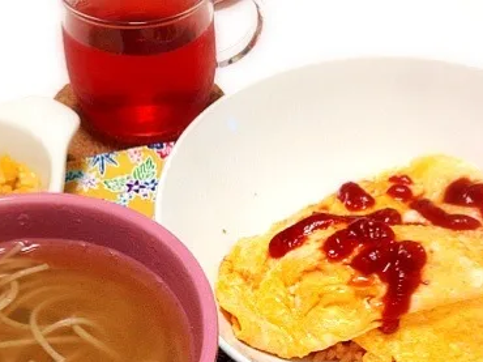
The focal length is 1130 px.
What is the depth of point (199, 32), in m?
0.580
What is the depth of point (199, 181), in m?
0.543
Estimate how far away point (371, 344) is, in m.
0.494
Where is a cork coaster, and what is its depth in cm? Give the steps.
Location: (93, 141)
Opposite edges: (71, 141), (222, 94)
Size in the image = √((222 − 71)² + (141 − 94)²) = 158 px
Actual size ≈ 8.5 cm
Depth = focal length × actual size / size in the image = 1130 × 8.5 / 158 = 60.8 cm
